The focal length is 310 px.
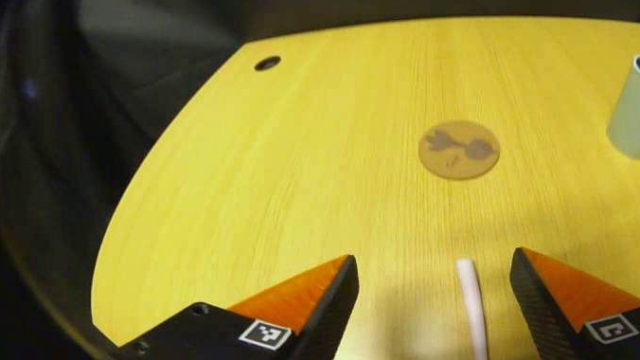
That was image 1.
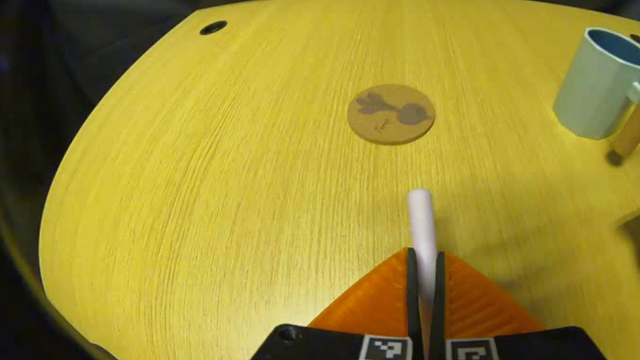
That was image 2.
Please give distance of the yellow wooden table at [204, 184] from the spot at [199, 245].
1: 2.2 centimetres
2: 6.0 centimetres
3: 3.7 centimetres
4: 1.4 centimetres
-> 2
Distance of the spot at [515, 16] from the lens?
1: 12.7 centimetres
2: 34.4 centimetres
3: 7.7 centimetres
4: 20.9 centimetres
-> 2
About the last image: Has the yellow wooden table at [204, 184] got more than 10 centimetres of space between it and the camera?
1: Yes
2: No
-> 1
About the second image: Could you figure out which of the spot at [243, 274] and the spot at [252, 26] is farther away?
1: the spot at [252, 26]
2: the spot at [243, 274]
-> 1
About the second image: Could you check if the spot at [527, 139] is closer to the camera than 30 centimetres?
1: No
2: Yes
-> 2
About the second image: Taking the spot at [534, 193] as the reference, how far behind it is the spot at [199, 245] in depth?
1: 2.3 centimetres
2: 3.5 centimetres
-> 2
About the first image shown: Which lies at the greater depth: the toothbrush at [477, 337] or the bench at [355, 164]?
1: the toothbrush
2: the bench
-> 2
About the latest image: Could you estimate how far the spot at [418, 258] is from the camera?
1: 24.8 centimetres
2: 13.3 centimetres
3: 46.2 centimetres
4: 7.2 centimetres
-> 2
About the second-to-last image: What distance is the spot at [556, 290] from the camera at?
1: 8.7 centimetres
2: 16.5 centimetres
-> 1
